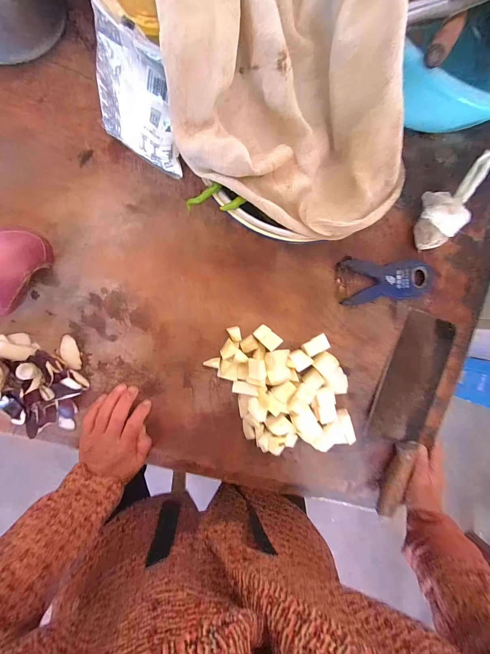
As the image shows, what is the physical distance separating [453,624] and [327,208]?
527mm

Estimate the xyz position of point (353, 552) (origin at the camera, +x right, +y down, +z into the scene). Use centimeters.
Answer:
(42.8, 89.0, 116.1)

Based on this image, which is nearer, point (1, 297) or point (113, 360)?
point (1, 297)

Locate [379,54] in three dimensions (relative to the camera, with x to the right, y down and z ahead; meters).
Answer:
(0.129, -0.261, 0.282)

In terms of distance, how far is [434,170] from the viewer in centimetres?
44.6

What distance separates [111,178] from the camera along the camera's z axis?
1.249ft

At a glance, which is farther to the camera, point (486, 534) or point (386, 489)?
point (486, 534)

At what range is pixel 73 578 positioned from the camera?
1.485 ft

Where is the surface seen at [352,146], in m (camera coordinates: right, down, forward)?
(0.124, -0.208, 0.339)

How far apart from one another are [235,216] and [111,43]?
0.186m

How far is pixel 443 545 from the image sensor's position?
39.5 cm

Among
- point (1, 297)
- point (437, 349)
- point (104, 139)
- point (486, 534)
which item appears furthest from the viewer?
point (486, 534)

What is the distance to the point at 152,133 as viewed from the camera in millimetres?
330

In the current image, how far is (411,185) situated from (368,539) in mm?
1313

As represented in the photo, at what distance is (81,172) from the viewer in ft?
1.229

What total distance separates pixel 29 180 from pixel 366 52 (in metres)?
0.406

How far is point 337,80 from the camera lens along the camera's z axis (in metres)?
0.318

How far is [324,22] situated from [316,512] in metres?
1.398

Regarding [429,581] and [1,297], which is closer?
[1,297]

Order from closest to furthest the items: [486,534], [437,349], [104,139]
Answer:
[104,139] → [437,349] → [486,534]

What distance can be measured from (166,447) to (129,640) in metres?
0.247

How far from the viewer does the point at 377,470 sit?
470 millimetres

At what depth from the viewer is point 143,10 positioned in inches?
10.24
